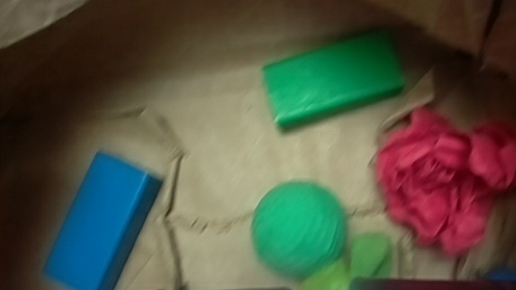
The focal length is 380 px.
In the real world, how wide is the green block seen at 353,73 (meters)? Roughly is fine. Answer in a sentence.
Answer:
I'd estimate 0.03 m.
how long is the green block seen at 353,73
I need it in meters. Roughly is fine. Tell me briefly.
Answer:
0.06 m or so.
